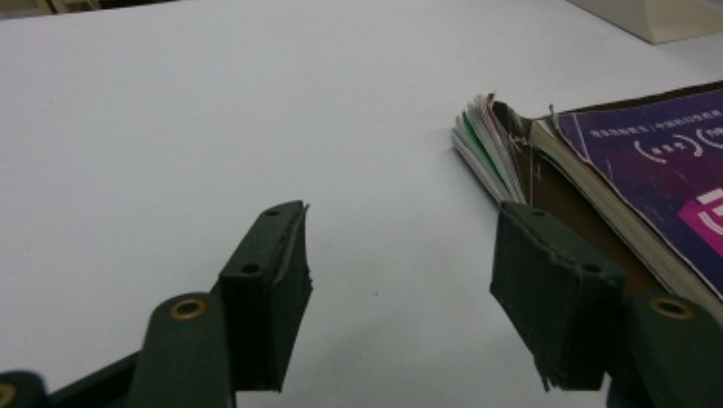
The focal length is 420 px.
distance camera to pixel (x=31, y=225): 16.0 cm.
pixel (x=224, y=56) camera range: 25.7 cm.
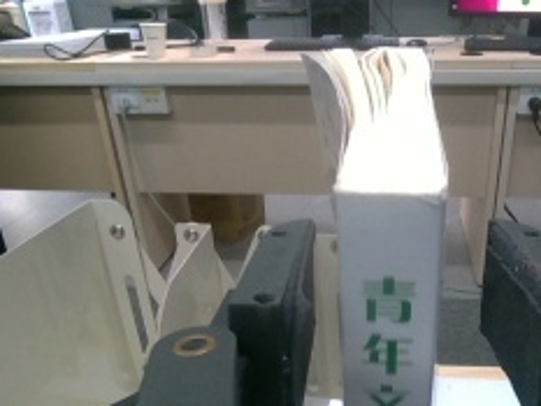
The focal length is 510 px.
distance camera to pixel (x=80, y=184): 176.7 cm.
pixel (x=193, y=240) camera range: 33.0 cm.
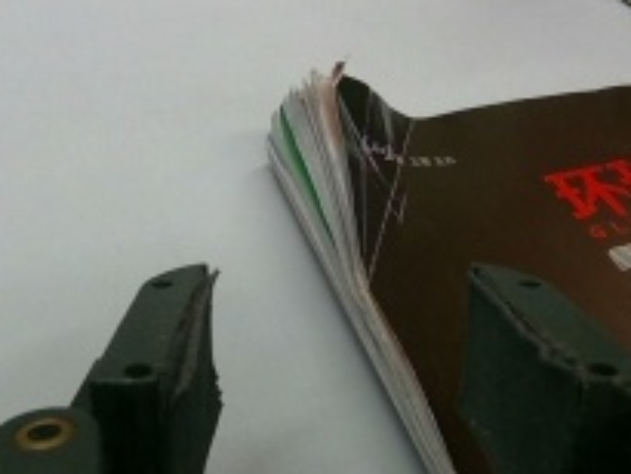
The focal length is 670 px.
distance camera to pixel (x=324, y=176): 15.1 cm.
pixel (x=56, y=207) camera range: 16.3 cm.
